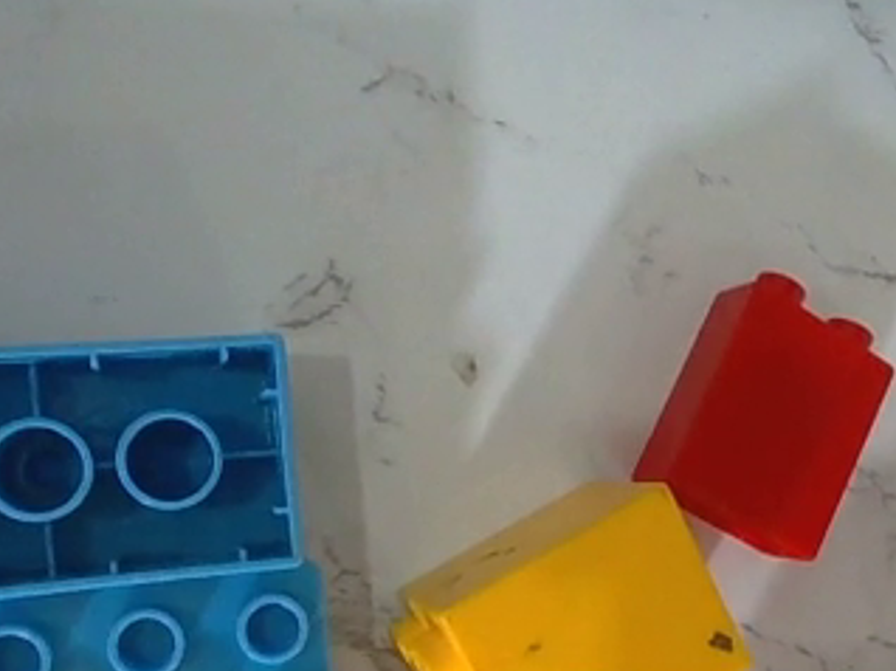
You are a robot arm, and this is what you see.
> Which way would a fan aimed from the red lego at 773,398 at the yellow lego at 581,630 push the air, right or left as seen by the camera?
left
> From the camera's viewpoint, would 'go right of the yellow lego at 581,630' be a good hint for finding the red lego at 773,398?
yes
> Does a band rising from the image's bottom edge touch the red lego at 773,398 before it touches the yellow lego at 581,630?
no
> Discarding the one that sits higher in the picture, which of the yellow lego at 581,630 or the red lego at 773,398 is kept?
the yellow lego
